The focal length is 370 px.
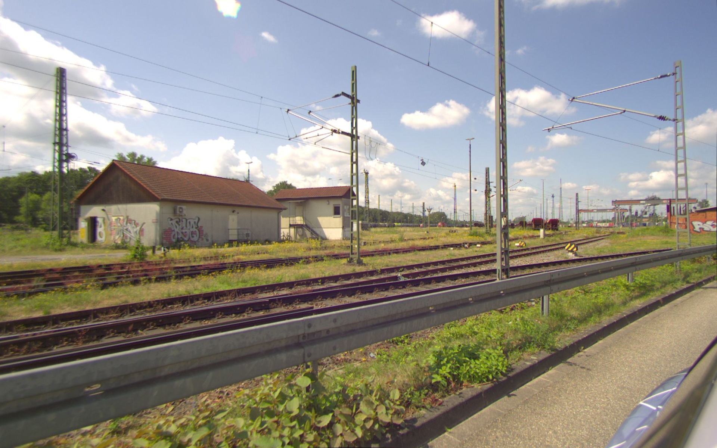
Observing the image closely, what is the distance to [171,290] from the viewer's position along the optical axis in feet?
32.4

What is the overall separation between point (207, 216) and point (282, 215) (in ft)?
49.9

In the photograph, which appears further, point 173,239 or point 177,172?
point 177,172

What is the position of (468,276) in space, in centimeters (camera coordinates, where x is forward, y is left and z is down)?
(1259, -390, 187)

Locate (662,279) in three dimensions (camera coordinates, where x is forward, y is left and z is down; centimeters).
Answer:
(905, -754, 139)

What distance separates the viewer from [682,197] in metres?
14.0

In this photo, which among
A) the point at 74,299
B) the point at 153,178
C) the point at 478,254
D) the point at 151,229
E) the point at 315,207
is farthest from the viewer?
the point at 315,207

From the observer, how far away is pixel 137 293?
369 inches

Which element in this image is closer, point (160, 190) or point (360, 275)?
point (360, 275)

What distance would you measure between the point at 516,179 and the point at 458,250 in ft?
85.9

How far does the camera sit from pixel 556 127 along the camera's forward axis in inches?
685

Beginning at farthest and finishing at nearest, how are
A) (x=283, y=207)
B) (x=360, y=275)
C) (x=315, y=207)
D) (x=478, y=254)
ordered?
1. (x=315, y=207)
2. (x=283, y=207)
3. (x=478, y=254)
4. (x=360, y=275)

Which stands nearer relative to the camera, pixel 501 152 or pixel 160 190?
pixel 501 152

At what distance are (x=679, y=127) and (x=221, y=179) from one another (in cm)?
3542

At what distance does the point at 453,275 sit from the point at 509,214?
3995 millimetres

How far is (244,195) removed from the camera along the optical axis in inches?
1447

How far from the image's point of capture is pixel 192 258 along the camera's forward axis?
19108 mm

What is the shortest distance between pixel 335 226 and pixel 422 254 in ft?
71.1

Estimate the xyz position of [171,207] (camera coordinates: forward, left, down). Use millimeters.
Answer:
(27671, 13588, -850)

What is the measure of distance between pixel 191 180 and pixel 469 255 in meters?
24.5

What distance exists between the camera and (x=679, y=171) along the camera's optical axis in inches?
546

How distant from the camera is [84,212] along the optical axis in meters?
30.1

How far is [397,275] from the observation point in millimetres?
11774
